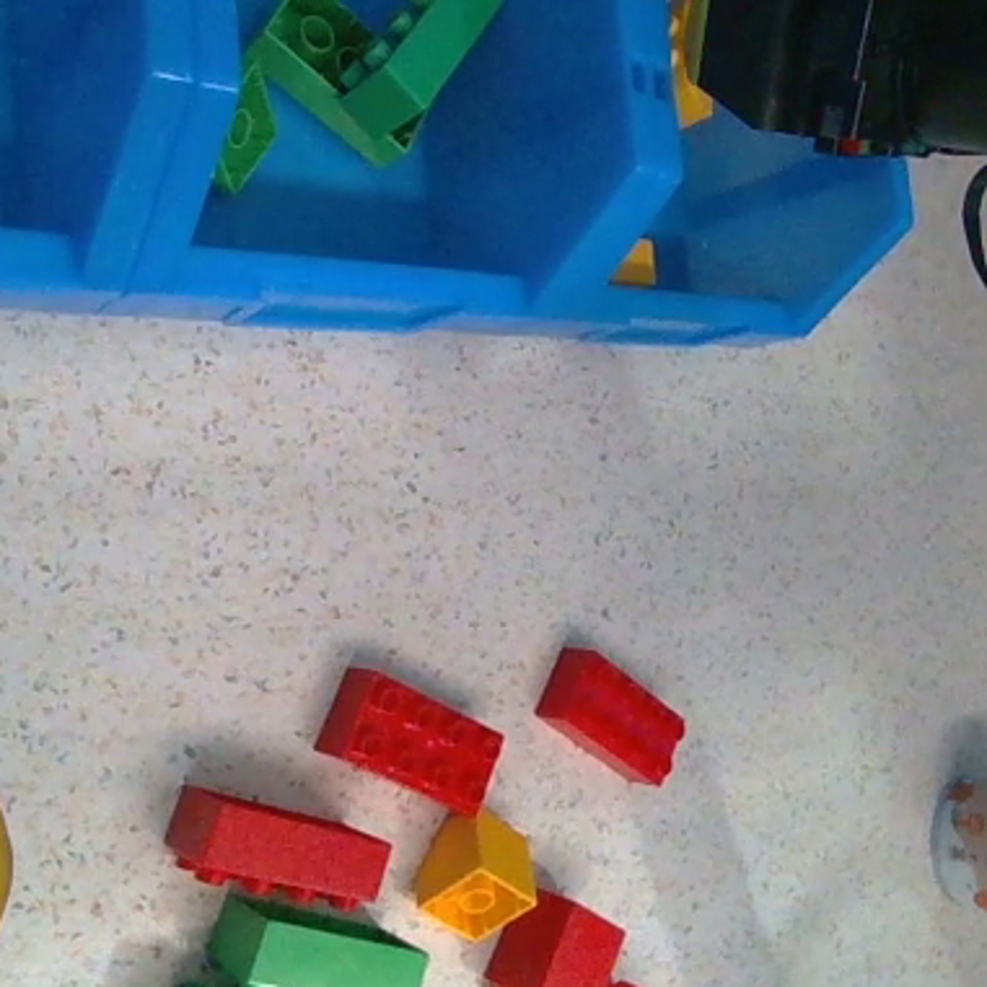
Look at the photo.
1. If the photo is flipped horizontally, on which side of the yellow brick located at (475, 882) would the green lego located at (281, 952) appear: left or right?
right
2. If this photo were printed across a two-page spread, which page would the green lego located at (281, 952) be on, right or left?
left
